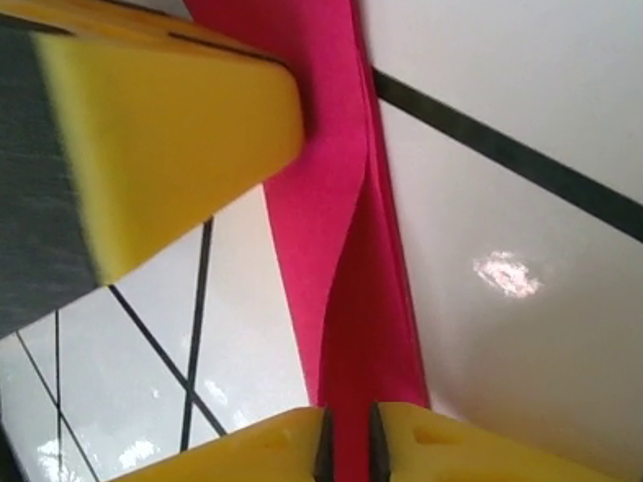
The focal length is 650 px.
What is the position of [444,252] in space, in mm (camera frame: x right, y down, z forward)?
(18, 2, 93)

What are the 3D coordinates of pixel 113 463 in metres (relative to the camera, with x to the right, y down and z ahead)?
(-0.075, 0.080, 0.240)

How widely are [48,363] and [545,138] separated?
265mm

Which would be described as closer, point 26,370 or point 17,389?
point 26,370

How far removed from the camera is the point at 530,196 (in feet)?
0.26

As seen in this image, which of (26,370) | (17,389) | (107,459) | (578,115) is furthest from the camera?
(17,389)

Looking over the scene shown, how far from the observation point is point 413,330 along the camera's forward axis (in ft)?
0.33

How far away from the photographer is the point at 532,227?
0.265ft

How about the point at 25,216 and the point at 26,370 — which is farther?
the point at 26,370

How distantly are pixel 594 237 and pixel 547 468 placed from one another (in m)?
0.03

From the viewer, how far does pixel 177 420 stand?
18.5 centimetres

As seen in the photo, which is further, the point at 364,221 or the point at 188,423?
the point at 188,423

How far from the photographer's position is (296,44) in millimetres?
106

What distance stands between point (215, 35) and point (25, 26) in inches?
1.63

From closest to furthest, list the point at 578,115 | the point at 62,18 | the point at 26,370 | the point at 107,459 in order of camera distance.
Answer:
the point at 578,115 → the point at 62,18 → the point at 107,459 → the point at 26,370

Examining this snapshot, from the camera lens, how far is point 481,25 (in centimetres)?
8.0

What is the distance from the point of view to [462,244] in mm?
91

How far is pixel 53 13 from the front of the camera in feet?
0.31

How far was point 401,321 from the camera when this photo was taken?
0.10 meters

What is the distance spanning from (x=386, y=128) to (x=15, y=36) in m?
0.05

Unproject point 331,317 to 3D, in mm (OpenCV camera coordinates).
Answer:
(2, 13, 110)

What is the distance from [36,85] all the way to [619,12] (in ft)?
0.23

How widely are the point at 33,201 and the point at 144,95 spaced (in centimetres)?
2.1
